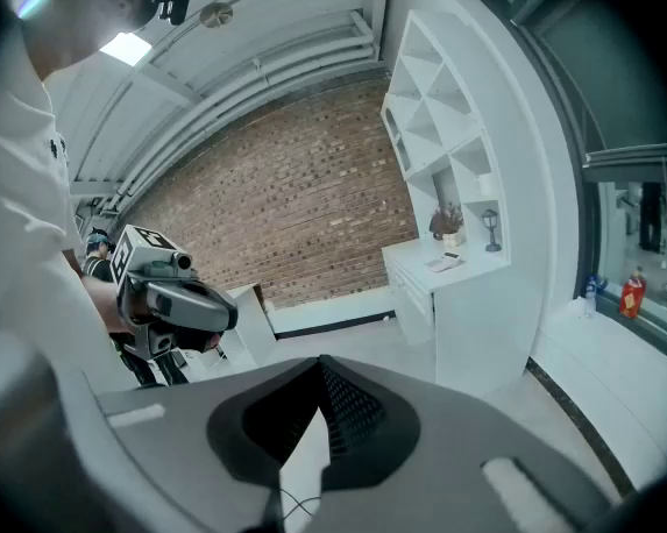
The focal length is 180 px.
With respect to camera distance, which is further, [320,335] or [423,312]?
[320,335]

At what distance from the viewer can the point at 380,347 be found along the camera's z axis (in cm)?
141.3

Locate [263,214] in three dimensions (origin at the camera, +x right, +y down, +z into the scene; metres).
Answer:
(-0.717, -0.544, 1.706)

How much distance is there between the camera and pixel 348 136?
1.469m

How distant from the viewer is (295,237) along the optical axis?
5.700 feet

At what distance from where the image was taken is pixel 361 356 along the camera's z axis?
1.375 metres

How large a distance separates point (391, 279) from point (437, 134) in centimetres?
117.9

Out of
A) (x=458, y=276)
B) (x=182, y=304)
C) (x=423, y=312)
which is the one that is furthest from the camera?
(x=423, y=312)

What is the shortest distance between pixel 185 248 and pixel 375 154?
251.7 centimetres

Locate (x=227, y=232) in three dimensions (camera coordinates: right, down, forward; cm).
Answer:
(-119.6, -40.2, 178.2)

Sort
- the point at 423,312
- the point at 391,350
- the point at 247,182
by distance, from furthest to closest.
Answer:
the point at 247,182, the point at 391,350, the point at 423,312

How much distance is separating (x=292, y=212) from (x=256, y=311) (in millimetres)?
1099

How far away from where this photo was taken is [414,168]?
1124 millimetres

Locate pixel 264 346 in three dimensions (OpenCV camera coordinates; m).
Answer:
(-0.724, 0.848, 1.675)

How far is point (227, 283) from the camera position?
1931 mm

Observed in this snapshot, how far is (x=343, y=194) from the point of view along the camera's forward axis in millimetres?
1604

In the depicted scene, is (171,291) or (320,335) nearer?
(171,291)

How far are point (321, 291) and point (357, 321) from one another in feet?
1.672

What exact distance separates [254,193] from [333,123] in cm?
105.6

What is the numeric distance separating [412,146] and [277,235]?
1.430 meters

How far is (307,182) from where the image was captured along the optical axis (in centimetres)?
160.0

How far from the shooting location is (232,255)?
6.045 ft

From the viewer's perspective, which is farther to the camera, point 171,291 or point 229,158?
point 229,158
